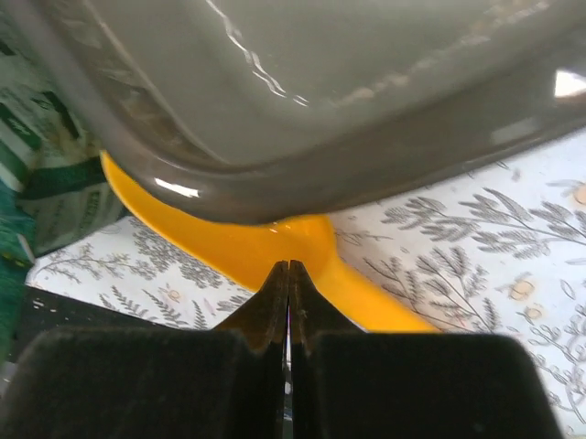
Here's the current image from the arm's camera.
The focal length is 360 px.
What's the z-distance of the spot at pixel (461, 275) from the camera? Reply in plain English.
The distance between the lens and the spot at pixel (461, 275) is 20.7 cm.
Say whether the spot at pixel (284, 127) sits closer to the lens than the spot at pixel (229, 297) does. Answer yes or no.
yes
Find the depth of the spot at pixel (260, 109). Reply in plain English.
The spot at pixel (260, 109) appears at a camera distance of 18.5 cm.
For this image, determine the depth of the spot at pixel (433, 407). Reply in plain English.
The camera sees the spot at pixel (433, 407) at a depth of 3.0 cm.
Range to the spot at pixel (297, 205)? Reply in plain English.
The camera depth at the spot at pixel (297, 205) is 8.6 cm.
